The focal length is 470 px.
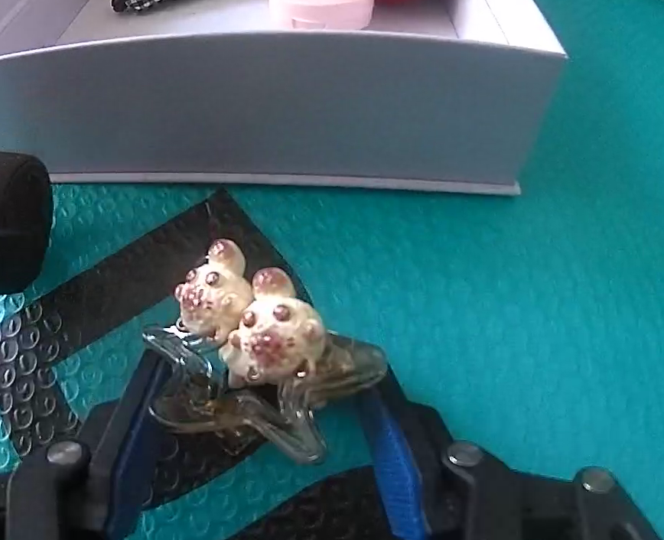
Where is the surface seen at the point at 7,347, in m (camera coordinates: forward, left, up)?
(0.125, 0.104, -0.028)

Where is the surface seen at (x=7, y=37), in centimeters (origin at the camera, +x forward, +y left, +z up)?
(16.2, 15.0, 10.9)

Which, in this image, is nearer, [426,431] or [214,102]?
[426,431]

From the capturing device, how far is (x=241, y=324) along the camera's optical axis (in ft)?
0.31

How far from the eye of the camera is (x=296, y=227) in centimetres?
15.4

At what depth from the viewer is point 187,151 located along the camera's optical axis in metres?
0.14

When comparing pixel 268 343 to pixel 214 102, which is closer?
pixel 268 343

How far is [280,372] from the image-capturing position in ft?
0.30

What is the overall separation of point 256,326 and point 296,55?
2.80 inches

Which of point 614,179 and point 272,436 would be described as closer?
point 272,436

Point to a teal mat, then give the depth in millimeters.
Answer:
(648, 183), 174 millimeters

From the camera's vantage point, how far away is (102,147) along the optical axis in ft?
0.46

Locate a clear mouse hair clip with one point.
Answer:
(258,375)

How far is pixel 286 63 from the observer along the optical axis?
116mm

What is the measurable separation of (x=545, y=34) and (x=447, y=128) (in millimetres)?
44

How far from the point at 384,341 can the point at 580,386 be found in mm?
67

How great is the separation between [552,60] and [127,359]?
150mm

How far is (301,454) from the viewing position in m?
0.10

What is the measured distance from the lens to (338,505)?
0.376ft
